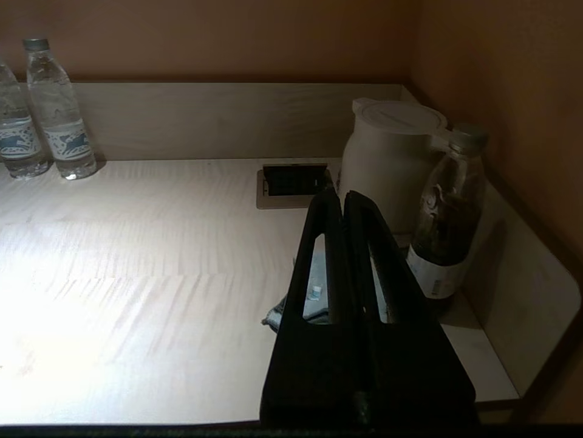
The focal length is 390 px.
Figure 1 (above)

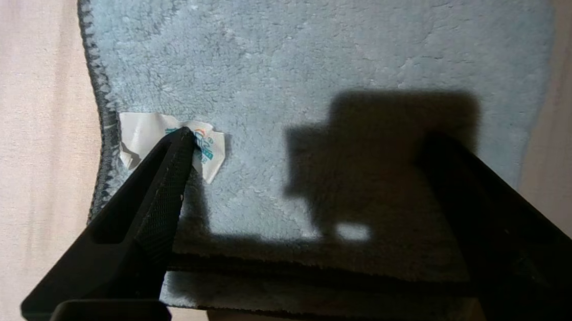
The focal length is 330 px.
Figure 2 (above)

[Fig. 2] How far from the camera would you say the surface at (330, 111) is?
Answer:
4.5 inches.
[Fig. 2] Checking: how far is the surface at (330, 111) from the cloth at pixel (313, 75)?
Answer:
0.6 inches.
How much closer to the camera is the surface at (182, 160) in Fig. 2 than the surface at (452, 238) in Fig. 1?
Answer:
11.1 inches.
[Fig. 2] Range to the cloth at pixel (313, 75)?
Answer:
4.5 inches.
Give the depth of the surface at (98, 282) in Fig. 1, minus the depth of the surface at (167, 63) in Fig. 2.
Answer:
16.0 inches.
